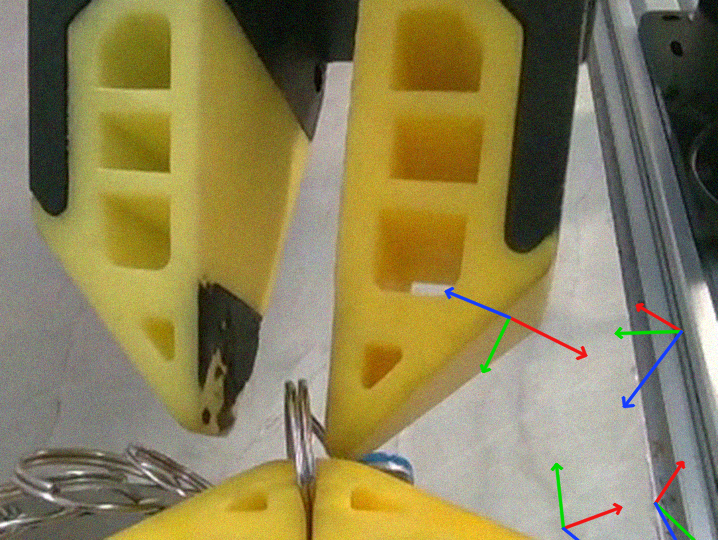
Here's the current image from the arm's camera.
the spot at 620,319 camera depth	0.340m
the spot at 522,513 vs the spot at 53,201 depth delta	0.181m
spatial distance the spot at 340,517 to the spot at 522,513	0.223m
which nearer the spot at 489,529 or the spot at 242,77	The spot at 489,529
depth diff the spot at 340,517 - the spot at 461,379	-0.022m
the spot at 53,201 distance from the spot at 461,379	0.059m
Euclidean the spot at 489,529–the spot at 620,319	0.282m
